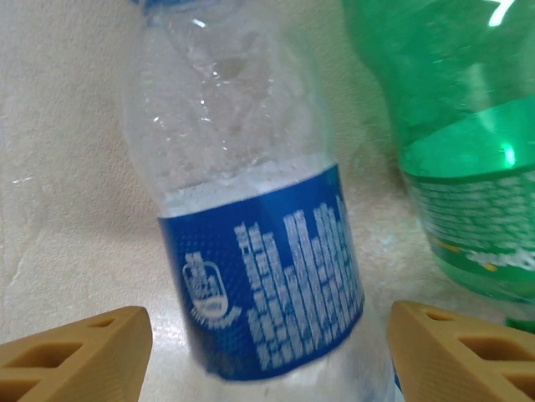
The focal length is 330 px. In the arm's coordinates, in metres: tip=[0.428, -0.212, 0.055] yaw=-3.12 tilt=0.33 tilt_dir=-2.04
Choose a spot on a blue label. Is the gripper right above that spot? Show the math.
Blue label: pixel (259, 285)
Where the gripper would land: (266, 318)
Offset right in the image ≈ -0.005 m
Offset up in the image ≈ 0.020 m
Image right, in the arm's axes = (cos(yaw), sin(yaw)) = (cos(-3.12), sin(-3.12)) = (-1.000, -0.022)
Image up, in the arm's axes = (-sin(yaw), cos(yaw)) = (0.022, -1.000)
Move = offset right × image right + offset up × image up = -0.005 × (-1.000, -0.022) + 0.020 × (0.022, -1.000) = (0.005, -0.020) m
New position = tip + move = (0.428, -0.212) + (0.005, -0.020) = (0.433, -0.232) m
Distance to move = √(0.005² + (-0.020)²) = 0.021 m
Lined up (within 0.02 m)? 0.021 ≥ 0.02, so no
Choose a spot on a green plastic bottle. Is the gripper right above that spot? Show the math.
Green plastic bottle: pixel (460, 126)
Where the gripper would land: (266, 318)
Offset right in the image ≈ 0.050 m
Offset up in the image ≈ 0.055 m
Image right, in the arm's axes = (cos(yaw), sin(yaw)) = (cos(-3.12), sin(-3.12)) = (-1.000, -0.022)
Image up, in the arm's axes = (-sin(yaw), cos(yaw)) = (0.022, -1.000)
Move = offset right × image right + offset up × image up = 0.050 × (-1.000, -0.022) + 0.055 × (0.022, -1.000) = (-0.049, -0.056) m
New position = tip + move = (0.428, -0.212) + (-0.049, -0.056) = (0.379, -0.268) m
Distance to move = √((-0.049)² + (-0.056)²) = 0.074 m
Lined up (within 0.02 m)? 0.074 ≥ 0.02, so no
